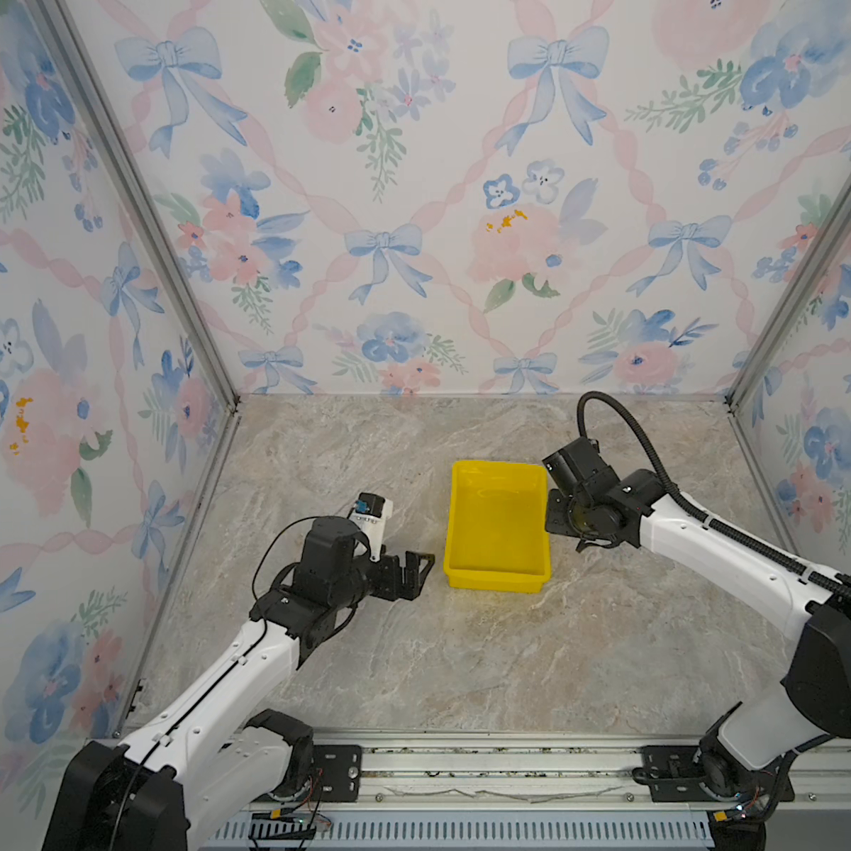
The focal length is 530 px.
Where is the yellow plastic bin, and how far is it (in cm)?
(497, 542), 99.4 cm
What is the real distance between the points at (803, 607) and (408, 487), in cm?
73.3
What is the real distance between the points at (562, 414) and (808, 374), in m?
0.476
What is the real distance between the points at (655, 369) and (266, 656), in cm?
101.0
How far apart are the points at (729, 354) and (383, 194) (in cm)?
80.8
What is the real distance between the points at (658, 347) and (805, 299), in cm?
27.5
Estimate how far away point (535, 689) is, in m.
0.834
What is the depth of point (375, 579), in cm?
73.0
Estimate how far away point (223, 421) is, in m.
1.251
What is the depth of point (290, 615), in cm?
59.4
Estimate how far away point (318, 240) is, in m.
0.968
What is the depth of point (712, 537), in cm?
53.0
